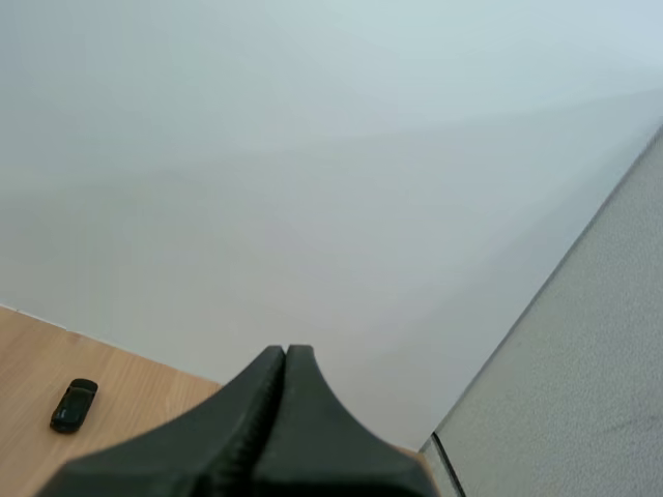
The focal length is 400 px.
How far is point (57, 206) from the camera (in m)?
0.45
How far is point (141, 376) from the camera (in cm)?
49.6
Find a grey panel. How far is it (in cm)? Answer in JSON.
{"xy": [580, 393], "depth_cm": 45.9}
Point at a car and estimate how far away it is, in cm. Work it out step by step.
Position in the image: (73, 405)
Edges: (60, 432), (87, 378)
Span in pixels = √((87 - 60)² + (432 - 378)²) = 60 px
Real span ≈ 6.0 cm
Depth = focal length · real span / span in pixels = 400 · 6.0 / 60 = 40.0 cm
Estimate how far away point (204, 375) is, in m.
0.55
